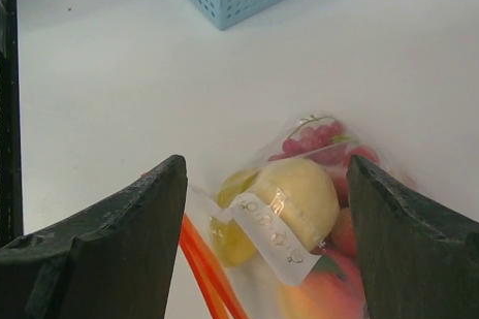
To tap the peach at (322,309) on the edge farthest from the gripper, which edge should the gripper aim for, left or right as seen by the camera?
Right.

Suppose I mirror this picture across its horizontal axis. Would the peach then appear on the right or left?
Right.

